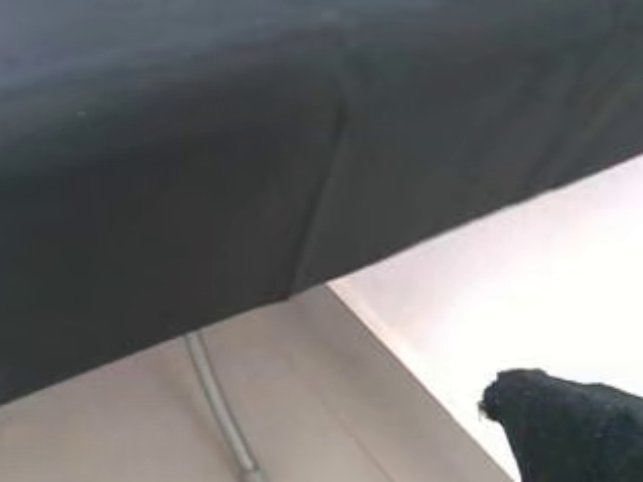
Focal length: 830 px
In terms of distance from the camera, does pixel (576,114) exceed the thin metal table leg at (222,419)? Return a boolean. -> False
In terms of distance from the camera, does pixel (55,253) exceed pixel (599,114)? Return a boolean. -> False
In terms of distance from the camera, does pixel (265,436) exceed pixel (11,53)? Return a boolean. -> True
